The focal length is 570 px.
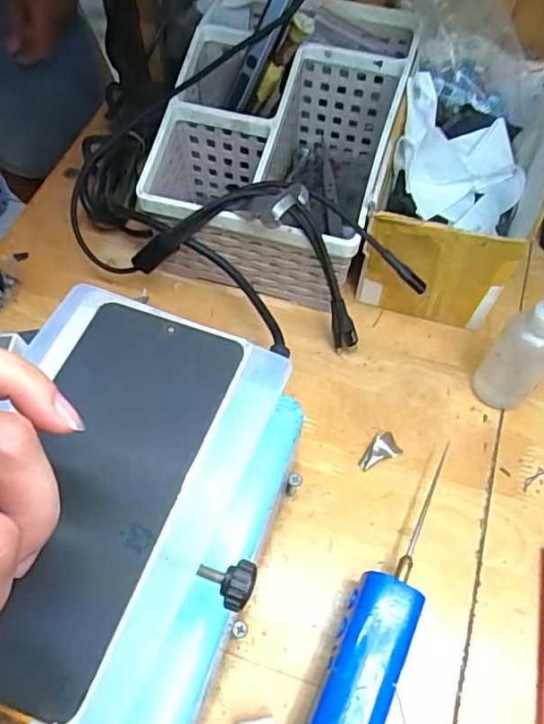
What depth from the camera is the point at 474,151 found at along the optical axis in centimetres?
40.5

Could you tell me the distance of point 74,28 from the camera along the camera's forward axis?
66.7 cm

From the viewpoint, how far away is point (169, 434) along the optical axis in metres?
0.221

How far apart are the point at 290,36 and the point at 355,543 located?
0.327 m

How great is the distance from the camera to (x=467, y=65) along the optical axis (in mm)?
406

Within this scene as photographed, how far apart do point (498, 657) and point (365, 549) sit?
8.9 centimetres

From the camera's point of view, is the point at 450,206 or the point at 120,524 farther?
the point at 450,206

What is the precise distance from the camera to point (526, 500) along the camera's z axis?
34.3cm

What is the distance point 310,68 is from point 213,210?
0.447ft

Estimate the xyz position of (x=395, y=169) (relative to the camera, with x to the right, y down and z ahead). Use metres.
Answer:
(0.082, -0.127, 0.387)

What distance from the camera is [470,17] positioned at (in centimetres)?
40.3

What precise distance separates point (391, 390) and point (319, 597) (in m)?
0.144

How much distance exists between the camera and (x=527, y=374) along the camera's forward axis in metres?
0.344

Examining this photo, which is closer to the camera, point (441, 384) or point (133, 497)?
point (133, 497)

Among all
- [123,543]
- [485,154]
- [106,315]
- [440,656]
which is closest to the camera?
[123,543]

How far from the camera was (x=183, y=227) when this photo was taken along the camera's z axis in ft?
1.187

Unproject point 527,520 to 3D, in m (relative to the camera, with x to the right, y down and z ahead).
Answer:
(0.153, 0.095, 0.335)

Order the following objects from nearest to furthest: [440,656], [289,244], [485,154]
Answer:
1. [440,656]
2. [289,244]
3. [485,154]

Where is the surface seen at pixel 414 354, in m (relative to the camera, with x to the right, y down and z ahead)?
(0.099, -0.004, 0.397)

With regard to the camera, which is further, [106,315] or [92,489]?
[106,315]

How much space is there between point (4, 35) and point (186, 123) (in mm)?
377

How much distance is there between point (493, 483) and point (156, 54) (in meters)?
0.381

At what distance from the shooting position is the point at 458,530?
33.1cm
